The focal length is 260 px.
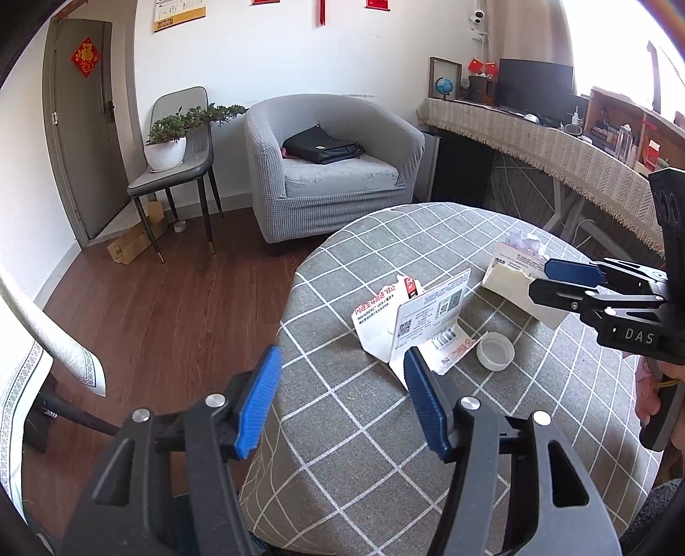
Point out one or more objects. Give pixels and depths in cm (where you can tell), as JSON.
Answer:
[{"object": "long desk", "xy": [557, 145]}, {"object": "small white cap", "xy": [495, 351], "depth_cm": 17.2}]

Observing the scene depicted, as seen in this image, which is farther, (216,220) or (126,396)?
(216,220)

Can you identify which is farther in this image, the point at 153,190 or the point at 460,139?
the point at 460,139

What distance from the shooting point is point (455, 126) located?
1.128m

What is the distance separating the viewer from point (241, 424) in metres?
0.067

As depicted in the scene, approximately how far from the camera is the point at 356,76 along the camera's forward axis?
3.780 ft

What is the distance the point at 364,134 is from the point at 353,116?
0.427ft

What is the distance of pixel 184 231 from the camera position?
1347mm

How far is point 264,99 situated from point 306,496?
156.5 cm

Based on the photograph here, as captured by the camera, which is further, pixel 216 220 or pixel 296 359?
pixel 216 220

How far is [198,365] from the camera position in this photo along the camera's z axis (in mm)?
717

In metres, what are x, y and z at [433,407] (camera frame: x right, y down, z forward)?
(0.030, 0.041, 0.076)

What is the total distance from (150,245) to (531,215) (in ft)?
7.355

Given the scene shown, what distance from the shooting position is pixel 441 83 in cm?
117.4

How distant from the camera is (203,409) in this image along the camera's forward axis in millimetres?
67

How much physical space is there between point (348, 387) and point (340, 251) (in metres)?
0.147

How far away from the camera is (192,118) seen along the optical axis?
884 millimetres

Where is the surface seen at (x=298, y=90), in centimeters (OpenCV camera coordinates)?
(-22.9, -106.3, 114.6)
